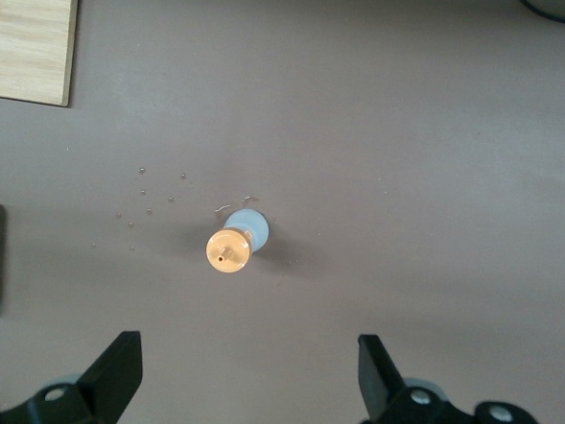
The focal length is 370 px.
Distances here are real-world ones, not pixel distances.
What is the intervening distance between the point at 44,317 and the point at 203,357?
291 millimetres

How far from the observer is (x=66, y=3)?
0.565 m

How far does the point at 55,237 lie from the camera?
62.7 cm

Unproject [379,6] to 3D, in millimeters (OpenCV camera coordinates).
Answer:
(148, -314, 559)

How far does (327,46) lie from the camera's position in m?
0.569

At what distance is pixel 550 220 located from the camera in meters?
0.582

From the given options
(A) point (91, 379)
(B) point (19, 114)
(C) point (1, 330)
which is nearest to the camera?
(A) point (91, 379)

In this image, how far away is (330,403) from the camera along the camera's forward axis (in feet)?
2.085

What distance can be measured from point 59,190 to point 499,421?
0.683m

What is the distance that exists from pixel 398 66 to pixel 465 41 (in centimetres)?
10.6

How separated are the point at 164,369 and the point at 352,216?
418mm

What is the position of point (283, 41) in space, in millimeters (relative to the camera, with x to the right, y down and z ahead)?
(2, -265, 572)

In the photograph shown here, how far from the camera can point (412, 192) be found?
0.588 meters

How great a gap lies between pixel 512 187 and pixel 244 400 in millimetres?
564

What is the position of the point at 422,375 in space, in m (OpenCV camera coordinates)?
(0.234, 0.273, 0.622)

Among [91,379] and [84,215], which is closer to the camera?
[91,379]

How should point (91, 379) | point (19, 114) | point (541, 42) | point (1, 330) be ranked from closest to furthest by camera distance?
point (91, 379) → point (541, 42) → point (19, 114) → point (1, 330)

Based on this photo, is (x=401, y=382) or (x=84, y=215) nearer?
(x=401, y=382)

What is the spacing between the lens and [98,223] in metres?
0.620

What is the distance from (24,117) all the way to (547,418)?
3.284 feet

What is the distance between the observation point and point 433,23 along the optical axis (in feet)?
1.829

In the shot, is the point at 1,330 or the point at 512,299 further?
the point at 1,330

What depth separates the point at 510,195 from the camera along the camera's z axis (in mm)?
581
